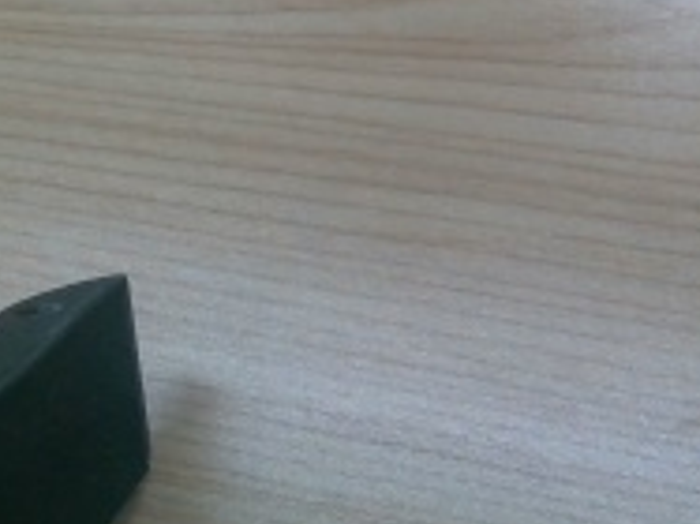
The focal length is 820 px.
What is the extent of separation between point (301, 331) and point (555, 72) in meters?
0.05

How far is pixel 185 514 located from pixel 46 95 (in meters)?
0.07

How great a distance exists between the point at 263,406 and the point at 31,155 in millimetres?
52

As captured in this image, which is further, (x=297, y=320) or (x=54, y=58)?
(x=54, y=58)

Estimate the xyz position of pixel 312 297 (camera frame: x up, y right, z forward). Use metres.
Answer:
(-0.005, -0.004, 0.107)

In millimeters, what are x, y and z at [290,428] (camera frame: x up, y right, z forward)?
(-20, -7, 100)

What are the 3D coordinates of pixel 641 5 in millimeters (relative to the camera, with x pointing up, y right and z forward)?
(40, 45, 121)

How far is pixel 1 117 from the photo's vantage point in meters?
0.13

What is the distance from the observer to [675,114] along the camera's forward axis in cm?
11.1

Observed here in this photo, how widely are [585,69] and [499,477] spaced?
0.201 ft

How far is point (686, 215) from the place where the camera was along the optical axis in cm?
10.4

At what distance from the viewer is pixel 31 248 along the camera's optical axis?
116 millimetres

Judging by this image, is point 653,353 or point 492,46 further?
point 492,46

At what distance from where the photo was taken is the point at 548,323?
101 millimetres

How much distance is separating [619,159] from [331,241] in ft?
0.14

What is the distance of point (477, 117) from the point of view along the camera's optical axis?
11.6 cm

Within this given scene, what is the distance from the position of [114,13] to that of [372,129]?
0.156 feet

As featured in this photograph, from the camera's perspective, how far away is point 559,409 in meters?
0.10

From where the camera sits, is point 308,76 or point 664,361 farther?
point 308,76

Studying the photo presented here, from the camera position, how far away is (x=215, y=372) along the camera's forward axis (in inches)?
4.10

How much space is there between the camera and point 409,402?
9.9cm
